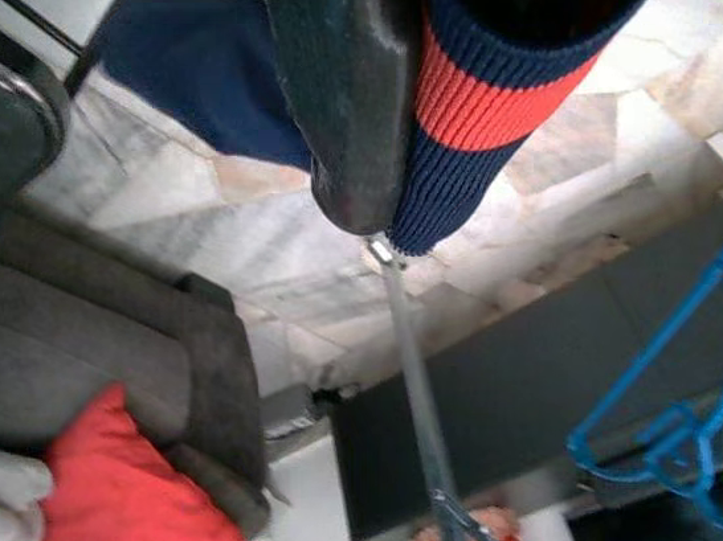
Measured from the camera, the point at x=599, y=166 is 1107 mm away.
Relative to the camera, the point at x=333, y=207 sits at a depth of 88 mm.
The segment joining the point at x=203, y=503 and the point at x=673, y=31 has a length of 1096 mm.
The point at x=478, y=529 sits 483 mm from the camera.
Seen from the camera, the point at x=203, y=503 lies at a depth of 789 mm.
